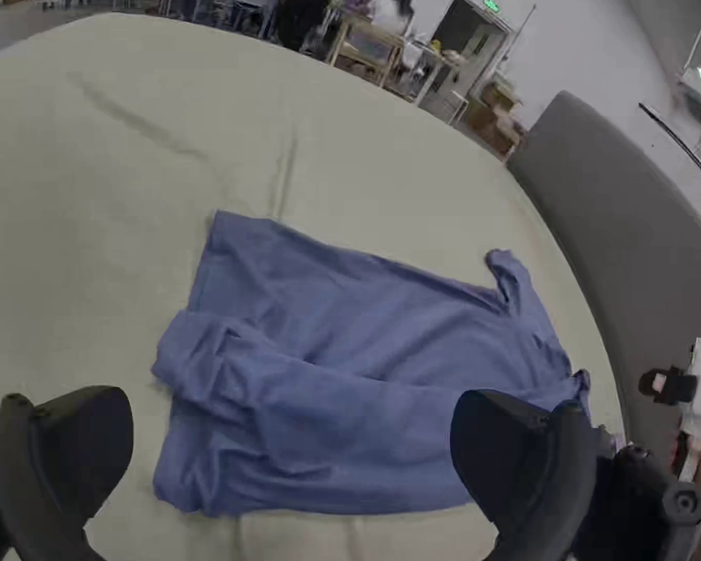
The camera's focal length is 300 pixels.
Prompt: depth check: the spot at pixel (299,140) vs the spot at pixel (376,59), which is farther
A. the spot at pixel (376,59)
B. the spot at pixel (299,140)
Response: A.

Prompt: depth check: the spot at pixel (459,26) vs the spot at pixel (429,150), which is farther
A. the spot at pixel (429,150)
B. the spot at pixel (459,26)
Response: B.

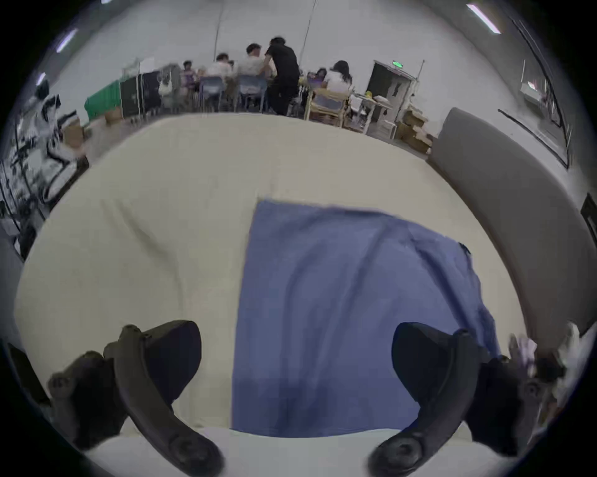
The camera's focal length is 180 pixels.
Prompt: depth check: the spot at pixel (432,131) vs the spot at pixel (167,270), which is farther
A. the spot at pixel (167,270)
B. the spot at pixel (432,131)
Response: B.

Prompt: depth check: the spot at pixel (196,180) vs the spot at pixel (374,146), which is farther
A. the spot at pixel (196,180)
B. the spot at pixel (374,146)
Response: B.

